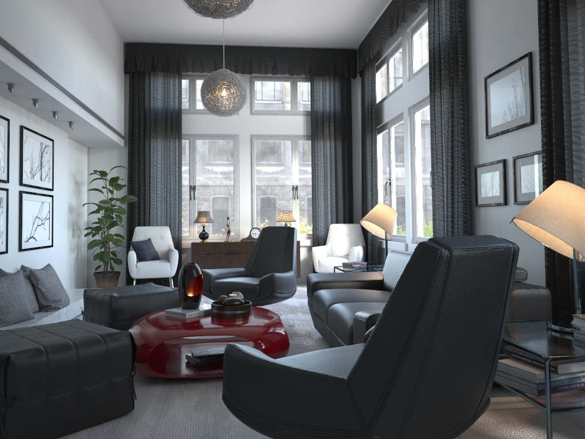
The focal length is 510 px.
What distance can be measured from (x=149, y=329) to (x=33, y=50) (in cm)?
229

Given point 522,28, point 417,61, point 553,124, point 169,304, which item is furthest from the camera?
point 417,61

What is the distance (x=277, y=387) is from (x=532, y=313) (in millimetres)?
1488

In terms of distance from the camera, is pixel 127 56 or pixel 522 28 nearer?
pixel 522 28

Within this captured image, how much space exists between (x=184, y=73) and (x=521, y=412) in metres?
6.02

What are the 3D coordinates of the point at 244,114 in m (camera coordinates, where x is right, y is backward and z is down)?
(-0.67, -7.09, -1.19)

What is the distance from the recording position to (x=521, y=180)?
3346 millimetres

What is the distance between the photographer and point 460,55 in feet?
13.4

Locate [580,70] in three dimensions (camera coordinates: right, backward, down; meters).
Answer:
(1.50, -2.63, -0.67)

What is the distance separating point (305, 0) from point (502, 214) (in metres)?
3.34

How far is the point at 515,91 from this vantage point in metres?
3.41

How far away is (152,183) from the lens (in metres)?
6.78

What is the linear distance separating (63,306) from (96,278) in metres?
1.92

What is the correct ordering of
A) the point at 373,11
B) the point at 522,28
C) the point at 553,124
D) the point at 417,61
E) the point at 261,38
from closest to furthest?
the point at 553,124, the point at 522,28, the point at 417,61, the point at 373,11, the point at 261,38

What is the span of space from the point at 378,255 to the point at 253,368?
16.1 ft

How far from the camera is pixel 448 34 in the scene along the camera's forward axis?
4266 mm

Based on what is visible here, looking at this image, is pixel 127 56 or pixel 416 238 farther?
pixel 127 56

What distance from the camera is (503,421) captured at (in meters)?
2.16

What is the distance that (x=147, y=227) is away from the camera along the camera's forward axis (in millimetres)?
6578

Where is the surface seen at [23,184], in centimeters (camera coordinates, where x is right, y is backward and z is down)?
(-233, -439, -13)

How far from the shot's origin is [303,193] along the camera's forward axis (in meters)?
7.16

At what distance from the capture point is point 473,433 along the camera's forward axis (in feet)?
6.69
